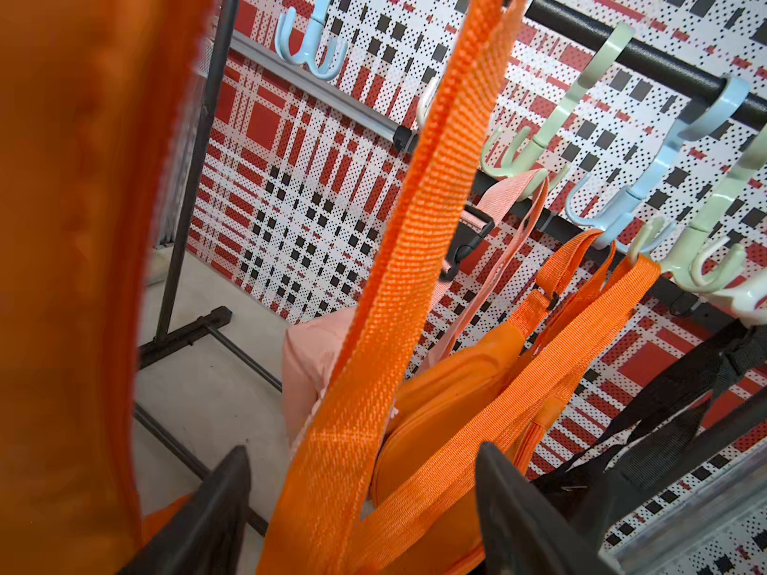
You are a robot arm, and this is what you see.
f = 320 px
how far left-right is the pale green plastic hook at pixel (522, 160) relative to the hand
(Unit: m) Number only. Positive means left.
-0.154

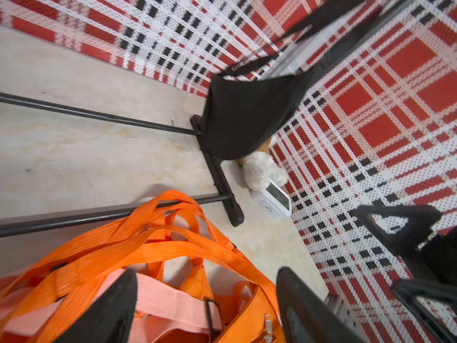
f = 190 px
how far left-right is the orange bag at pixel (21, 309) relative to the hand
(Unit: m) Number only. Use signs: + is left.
0.153

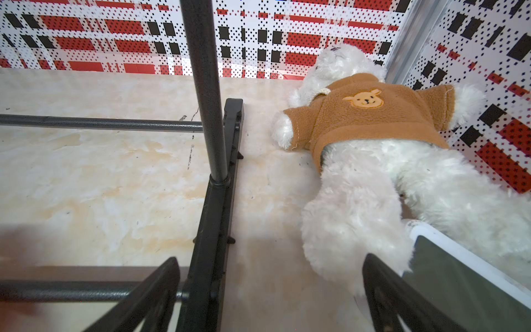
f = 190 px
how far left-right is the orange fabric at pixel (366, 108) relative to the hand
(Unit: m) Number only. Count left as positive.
-0.099

